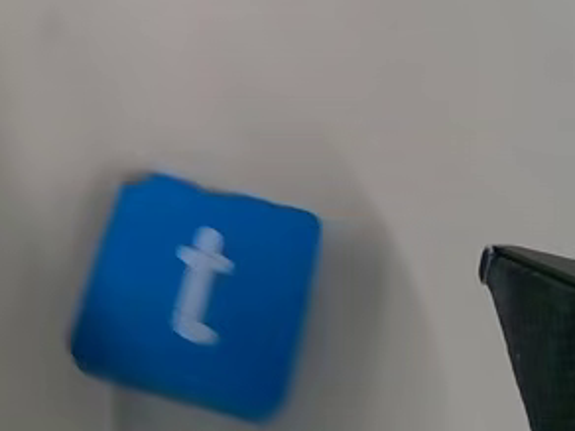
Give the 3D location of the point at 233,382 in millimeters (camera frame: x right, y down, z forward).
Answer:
(-8, 25, 115)

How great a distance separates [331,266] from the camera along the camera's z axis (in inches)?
5.15

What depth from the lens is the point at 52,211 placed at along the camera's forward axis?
0.129 metres

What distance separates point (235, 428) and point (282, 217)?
0.110 ft

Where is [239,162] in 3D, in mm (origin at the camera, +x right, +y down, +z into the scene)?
(-9, -9, 137)

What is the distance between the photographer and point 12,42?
14.3 centimetres

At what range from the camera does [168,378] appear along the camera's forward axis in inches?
4.49

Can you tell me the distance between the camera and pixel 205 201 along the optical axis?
0.410ft

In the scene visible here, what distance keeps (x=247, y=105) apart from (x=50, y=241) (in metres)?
0.044

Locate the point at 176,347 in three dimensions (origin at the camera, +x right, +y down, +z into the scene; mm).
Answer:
(-17, 20, 115)

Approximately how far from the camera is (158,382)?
11.4 centimetres

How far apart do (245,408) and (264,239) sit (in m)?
0.026

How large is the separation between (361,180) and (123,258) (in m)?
0.044

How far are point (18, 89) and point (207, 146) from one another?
0.037 metres

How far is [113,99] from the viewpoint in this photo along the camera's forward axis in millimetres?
140

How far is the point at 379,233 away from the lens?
0.134 metres

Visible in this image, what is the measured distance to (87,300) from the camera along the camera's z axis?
0.386ft
